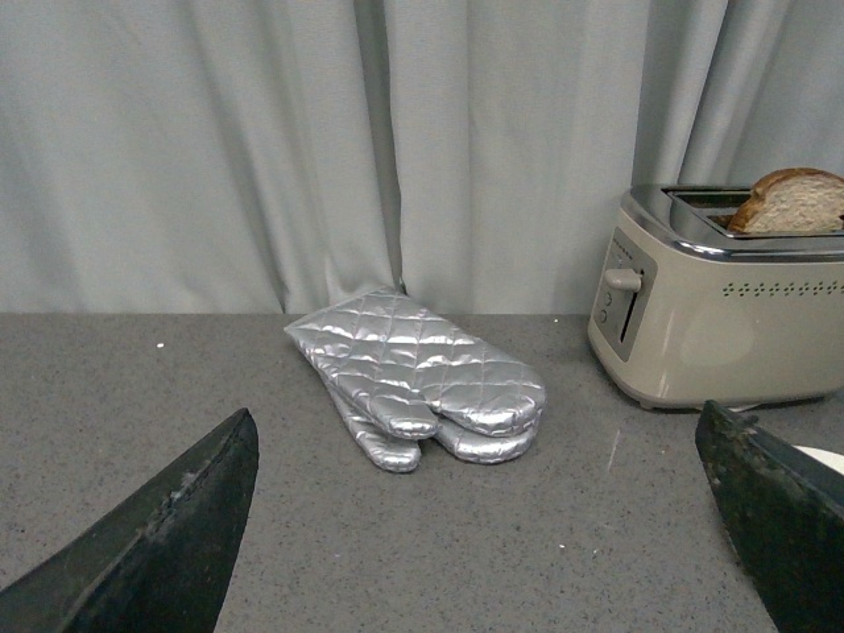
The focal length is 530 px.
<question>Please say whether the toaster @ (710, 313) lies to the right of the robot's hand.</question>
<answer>yes</answer>
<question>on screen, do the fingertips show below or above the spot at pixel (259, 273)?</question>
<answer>The fingertips appear below the spot at pixel (259, 273) in the shot.</answer>
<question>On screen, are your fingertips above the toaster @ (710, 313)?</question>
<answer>No.</answer>
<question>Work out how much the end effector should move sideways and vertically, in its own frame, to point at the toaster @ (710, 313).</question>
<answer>It's 23.9 centimetres right and 15.0 centimetres down in the gripper's frame.</answer>
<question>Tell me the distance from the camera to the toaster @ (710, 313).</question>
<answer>About 45.1 centimetres from the camera.</answer>
